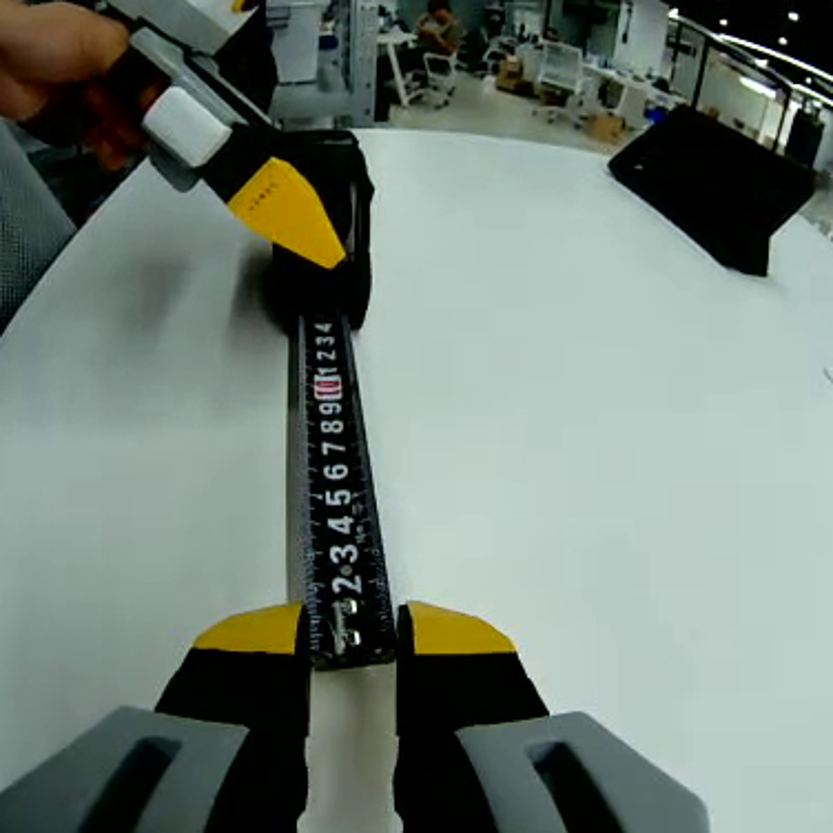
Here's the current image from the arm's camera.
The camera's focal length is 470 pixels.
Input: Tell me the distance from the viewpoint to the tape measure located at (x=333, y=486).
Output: Roughly 0.139 m from the viewpoint.
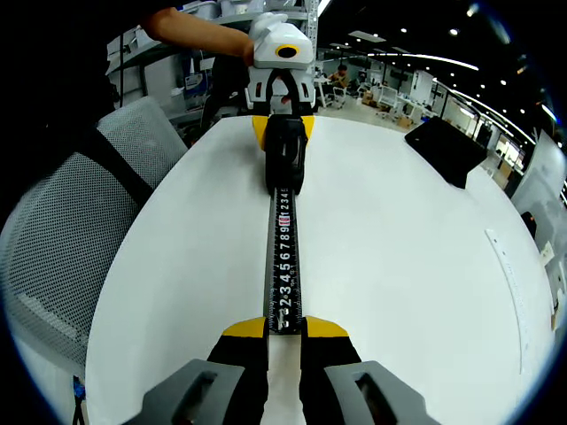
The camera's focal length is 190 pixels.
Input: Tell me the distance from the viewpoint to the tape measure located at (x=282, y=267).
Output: Roughly 0.146 m from the viewpoint.
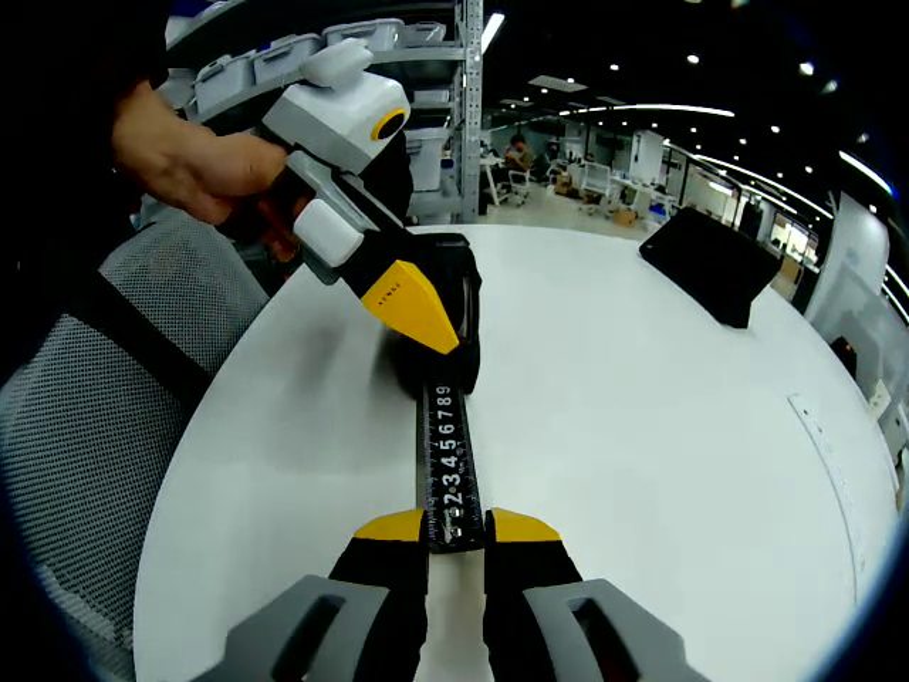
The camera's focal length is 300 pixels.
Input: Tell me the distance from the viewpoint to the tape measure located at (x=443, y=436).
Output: Roughly 0.140 m from the viewpoint.
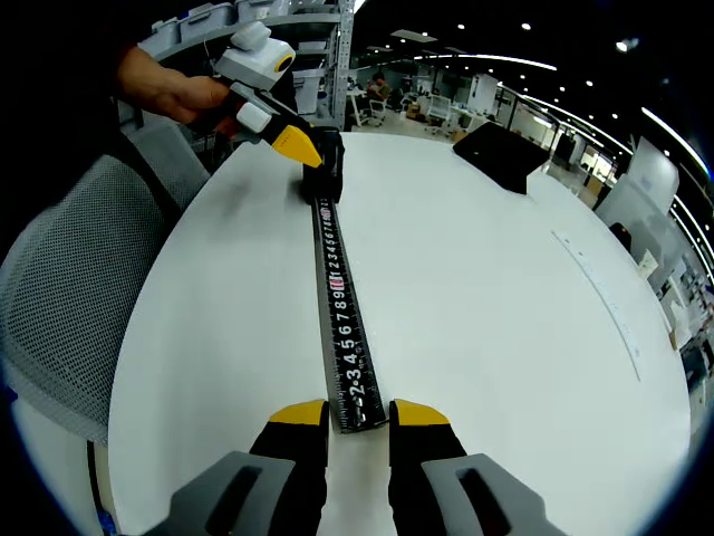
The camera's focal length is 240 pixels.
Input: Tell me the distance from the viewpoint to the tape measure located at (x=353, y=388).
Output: Roughly 0.117 m from the viewpoint.
